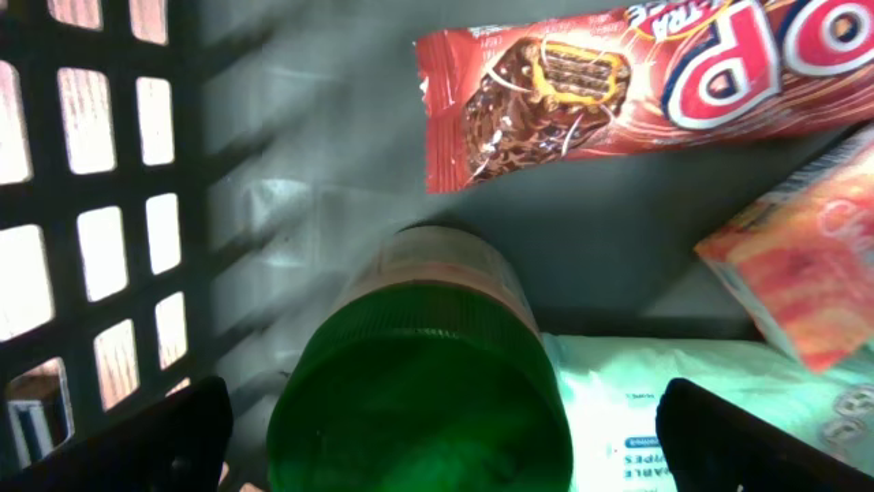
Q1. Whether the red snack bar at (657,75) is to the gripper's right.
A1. yes

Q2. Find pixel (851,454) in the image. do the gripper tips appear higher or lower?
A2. In the image, the gripper tips appear higher than pixel (851,454).

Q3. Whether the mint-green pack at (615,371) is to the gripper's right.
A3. yes

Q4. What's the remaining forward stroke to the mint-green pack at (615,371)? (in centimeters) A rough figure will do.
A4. 5 centimeters or so.

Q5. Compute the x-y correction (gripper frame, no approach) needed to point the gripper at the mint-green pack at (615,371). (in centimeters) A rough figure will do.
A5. You'd move 6 centimeters to the right and 4 centimeters down.

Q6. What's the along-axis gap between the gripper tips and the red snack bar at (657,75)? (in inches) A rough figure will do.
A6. 3 inches or so.

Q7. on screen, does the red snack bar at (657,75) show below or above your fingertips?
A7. In the photo, the red snack bar at (657,75) is above the fingertips.

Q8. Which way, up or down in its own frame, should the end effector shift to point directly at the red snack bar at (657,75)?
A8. In the gripper frame, pointing straight at the red snack bar at (657,75) requires the gripper to move up.

